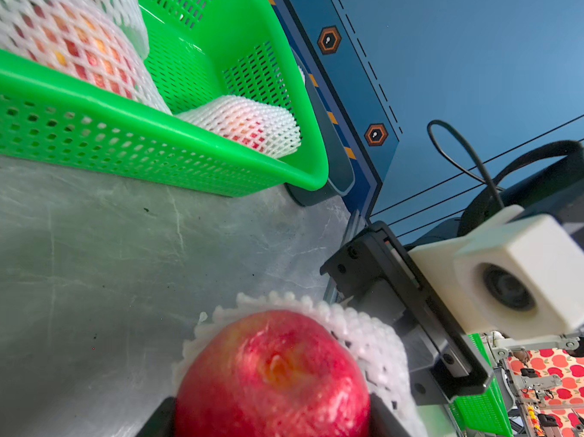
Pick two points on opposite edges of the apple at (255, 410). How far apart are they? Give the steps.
Real size: about 5.4 cm
Opposite edges: (175, 410), (369, 410)
Size in the image = 369 - 175 = 194 px
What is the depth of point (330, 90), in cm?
60.5
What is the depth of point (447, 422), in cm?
67.8
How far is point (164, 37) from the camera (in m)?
0.32
